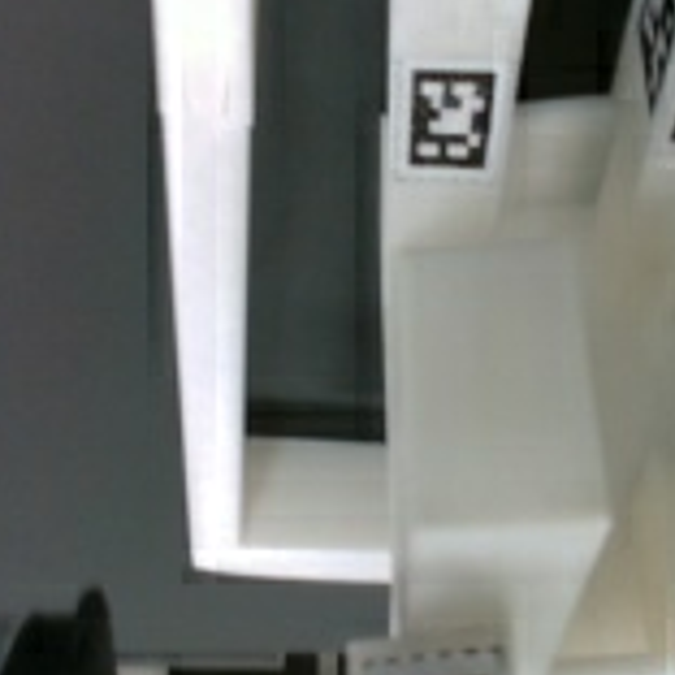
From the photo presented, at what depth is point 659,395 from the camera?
205 millimetres

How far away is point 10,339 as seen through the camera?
0.274 meters

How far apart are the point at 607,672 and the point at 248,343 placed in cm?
16.1

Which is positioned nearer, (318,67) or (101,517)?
(318,67)

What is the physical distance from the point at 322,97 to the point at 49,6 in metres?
0.078

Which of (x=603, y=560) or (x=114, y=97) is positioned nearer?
(x=603, y=560)

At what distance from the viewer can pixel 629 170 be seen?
19.2 cm

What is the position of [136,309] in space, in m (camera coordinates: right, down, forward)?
(-0.077, -0.006, 0.265)

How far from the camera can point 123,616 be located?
42.5 centimetres

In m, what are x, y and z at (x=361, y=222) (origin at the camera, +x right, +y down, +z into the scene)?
(0.008, -0.023, 0.241)

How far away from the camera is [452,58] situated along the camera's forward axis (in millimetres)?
158

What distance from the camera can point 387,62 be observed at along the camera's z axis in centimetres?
20.3

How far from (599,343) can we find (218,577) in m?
0.250

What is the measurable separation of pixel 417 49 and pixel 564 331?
60 millimetres

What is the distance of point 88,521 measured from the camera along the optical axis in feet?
1.173

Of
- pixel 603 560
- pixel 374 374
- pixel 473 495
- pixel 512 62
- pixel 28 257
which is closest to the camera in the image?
pixel 473 495

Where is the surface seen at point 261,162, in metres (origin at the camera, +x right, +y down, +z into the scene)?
(-0.025, -0.032, 0.224)

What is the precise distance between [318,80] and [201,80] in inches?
2.09

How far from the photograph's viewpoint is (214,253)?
0.195 m

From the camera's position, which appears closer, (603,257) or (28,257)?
(603,257)

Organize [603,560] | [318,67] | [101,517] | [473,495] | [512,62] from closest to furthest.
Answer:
[473,495] < [512,62] < [603,560] < [318,67] < [101,517]

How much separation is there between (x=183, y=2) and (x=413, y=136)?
5.9 centimetres

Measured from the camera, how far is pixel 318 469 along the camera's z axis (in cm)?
31.4
